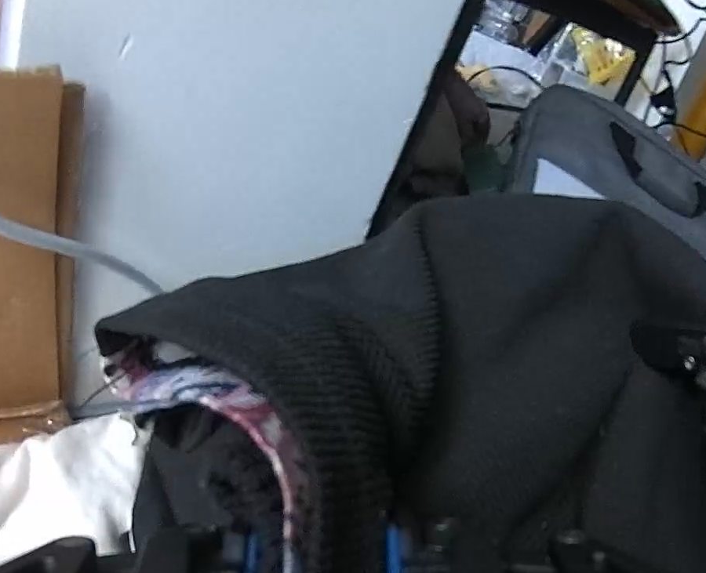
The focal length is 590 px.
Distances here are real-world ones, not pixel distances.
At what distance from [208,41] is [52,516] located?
0.25 metres

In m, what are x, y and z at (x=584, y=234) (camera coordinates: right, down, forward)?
(0.083, -0.020, 0.197)

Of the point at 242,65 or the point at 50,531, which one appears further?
the point at 242,65

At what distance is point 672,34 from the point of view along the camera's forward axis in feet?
2.05

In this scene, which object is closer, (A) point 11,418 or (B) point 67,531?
(B) point 67,531

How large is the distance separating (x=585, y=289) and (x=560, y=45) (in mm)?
2247

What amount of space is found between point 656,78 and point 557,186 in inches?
10.50

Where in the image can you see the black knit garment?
(481, 344)

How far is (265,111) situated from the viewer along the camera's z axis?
311mm

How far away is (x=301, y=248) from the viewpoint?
38.9 centimetres

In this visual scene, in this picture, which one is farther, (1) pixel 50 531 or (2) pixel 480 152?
(2) pixel 480 152

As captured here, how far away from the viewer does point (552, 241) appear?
0.20m

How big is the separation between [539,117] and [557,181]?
0.295 ft

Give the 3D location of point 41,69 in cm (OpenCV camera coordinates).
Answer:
(-13.1, -9.9, 21.3)

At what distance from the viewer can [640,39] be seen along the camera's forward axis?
0.63 metres

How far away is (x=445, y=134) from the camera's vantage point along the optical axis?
773mm

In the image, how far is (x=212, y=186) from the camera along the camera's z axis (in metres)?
0.32

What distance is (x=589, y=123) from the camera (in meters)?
0.67
